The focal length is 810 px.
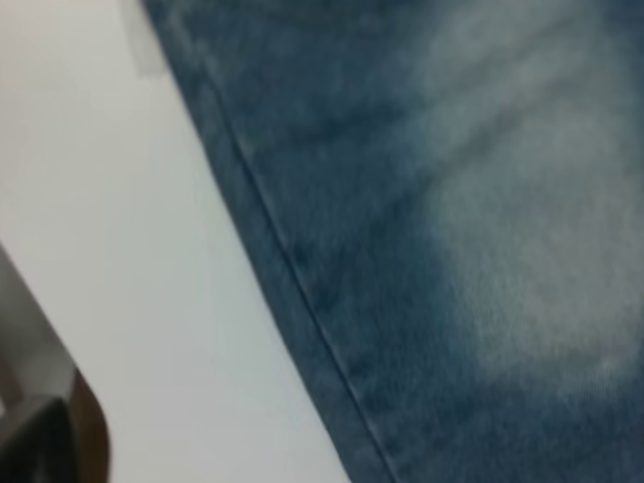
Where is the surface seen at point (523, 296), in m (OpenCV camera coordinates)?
(0.081, 0.022, 0.321)

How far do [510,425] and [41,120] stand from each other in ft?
0.704

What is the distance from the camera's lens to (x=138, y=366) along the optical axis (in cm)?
31.1

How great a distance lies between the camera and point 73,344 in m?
0.307

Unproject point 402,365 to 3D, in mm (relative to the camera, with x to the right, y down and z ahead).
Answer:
(32, 49, 320)

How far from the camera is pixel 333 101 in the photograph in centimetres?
30.6

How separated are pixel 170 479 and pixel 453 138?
17.1cm

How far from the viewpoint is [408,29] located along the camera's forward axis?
305mm

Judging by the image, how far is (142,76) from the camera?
29.8 cm

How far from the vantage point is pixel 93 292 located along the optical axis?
30.6 cm

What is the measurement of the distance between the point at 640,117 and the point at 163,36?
0.610 feet

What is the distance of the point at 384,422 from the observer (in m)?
0.322

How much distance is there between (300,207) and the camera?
30.9 cm

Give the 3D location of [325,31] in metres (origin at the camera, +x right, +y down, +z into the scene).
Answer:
(0.002, -0.078, 0.302)

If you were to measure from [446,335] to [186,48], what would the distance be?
0.485ft

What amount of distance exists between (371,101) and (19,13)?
0.420 feet

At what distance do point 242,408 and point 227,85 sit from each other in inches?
4.85

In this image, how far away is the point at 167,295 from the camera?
0.308 meters
